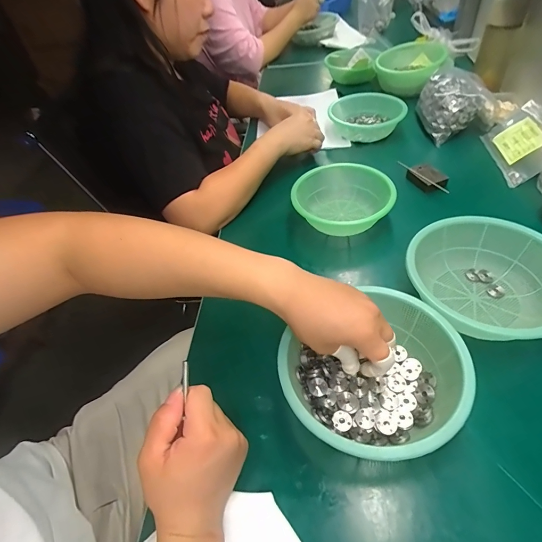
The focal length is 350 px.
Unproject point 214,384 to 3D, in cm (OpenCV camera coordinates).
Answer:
(-6.8, 13.7, 42.0)

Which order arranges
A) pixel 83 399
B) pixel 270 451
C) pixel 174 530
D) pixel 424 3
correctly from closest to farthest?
pixel 174 530 < pixel 270 451 < pixel 83 399 < pixel 424 3

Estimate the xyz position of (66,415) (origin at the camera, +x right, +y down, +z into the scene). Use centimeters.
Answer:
(-37.4, 26.4, 63.7)

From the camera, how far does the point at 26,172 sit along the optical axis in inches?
31.55

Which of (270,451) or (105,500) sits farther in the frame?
(105,500)

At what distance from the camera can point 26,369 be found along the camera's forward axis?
0.588 meters

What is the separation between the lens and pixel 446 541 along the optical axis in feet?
1.016

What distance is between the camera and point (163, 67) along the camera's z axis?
0.693 metres

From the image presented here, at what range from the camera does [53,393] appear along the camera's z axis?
0.619m

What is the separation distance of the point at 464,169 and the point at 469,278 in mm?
382

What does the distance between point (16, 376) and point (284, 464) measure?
498 mm

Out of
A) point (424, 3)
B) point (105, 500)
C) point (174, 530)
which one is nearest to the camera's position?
point (174, 530)

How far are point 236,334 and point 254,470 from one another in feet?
0.541

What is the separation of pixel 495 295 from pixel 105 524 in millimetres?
575

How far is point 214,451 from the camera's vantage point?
0.953 ft

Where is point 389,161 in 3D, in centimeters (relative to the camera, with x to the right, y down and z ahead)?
(25.9, -23.8, 75.7)

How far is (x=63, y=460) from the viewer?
0.502 m

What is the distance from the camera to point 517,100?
0.786 metres

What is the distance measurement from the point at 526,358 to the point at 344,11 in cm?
181.4

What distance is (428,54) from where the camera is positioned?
3.041ft

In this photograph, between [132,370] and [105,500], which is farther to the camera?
[132,370]

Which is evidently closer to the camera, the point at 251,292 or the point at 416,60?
the point at 251,292

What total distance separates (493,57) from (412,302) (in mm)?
728
